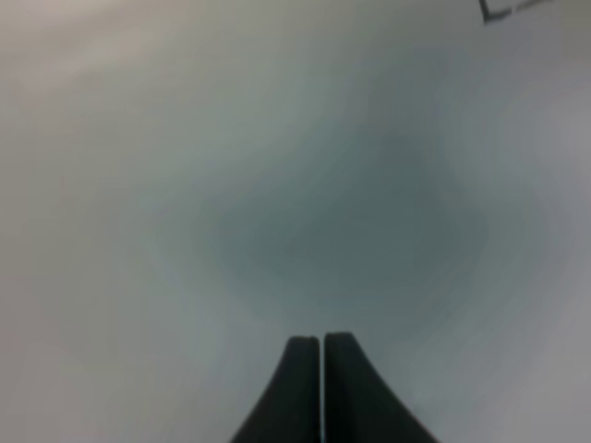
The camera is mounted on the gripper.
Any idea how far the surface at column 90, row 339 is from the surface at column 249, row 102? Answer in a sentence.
In the real scene, the surface at column 90, row 339 and the surface at column 249, row 102 are separated by 4.8 in, point to point.
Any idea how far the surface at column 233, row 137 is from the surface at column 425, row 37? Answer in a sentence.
In the real scene, the surface at column 233, row 137 and the surface at column 425, row 37 are separated by 3.3 in, point to point.
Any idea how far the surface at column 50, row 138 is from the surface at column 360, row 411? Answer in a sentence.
In the real scene, the surface at column 50, row 138 and the surface at column 360, row 411 are separated by 6.8 in, point to point.
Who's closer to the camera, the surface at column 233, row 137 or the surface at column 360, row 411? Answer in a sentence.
Measured from the camera, the closer of the surface at column 233, row 137 and the surface at column 360, row 411 is the surface at column 360, row 411.
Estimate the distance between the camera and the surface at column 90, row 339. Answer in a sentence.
The image puts the surface at column 90, row 339 at a depth of 9.5 in.
